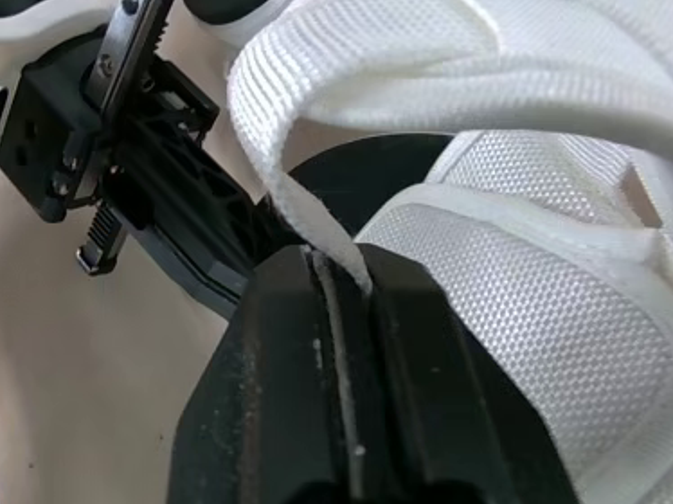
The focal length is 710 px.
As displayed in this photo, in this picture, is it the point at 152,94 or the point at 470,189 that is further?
the point at 152,94

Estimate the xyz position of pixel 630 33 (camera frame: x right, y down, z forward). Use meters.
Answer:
(0.044, -0.033, 0.109)

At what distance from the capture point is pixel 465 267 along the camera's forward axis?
0.132m

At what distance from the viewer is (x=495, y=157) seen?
5.91 inches

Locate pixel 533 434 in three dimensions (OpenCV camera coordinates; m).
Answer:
(0.017, 0.016, 0.065)

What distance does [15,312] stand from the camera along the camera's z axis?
0.312 meters

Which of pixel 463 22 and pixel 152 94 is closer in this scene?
pixel 463 22

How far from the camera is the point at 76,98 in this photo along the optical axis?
0.613 ft

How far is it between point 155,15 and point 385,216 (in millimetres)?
80

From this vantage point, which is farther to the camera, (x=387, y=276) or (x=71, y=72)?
(x=71, y=72)

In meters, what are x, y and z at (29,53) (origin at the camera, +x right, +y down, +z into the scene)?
(-0.085, -0.055, 0.187)

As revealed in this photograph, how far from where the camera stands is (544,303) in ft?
0.385

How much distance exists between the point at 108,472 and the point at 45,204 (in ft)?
0.347

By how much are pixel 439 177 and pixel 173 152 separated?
78mm

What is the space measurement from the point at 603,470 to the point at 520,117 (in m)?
0.057

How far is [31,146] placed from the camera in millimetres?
191

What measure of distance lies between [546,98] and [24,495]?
268 millimetres

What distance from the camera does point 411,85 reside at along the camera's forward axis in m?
0.077

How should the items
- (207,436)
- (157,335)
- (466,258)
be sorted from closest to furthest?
(207,436) < (466,258) < (157,335)

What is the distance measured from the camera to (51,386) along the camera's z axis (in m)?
0.282

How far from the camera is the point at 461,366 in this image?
0.223 ft

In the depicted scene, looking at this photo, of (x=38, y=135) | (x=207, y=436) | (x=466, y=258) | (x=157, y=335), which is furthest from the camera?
(x=157, y=335)

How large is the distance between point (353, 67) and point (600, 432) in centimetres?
6.6
